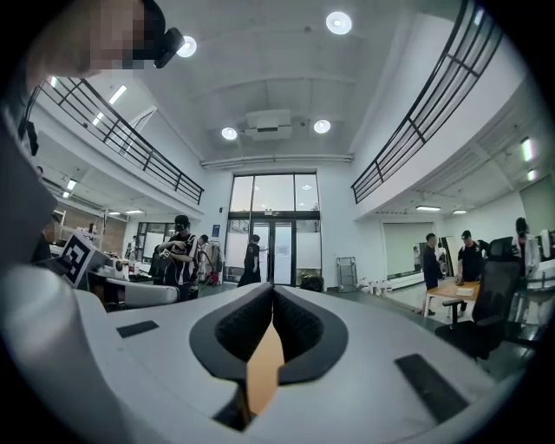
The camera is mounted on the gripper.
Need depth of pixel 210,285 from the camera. 3.644 meters
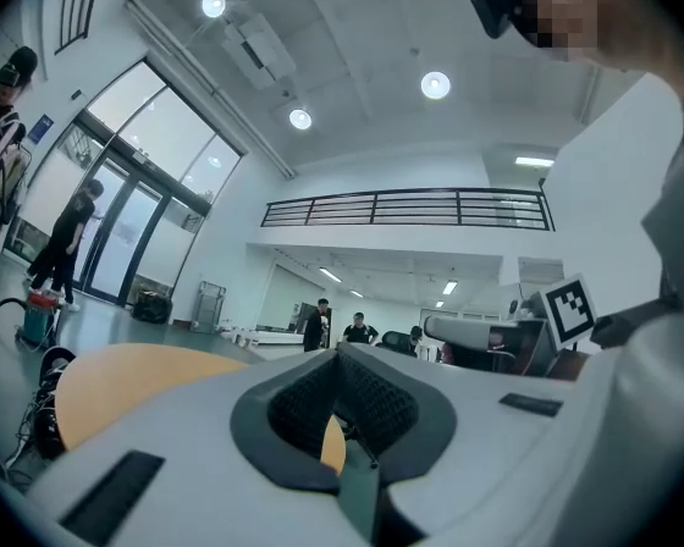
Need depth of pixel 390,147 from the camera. 3.420 meters
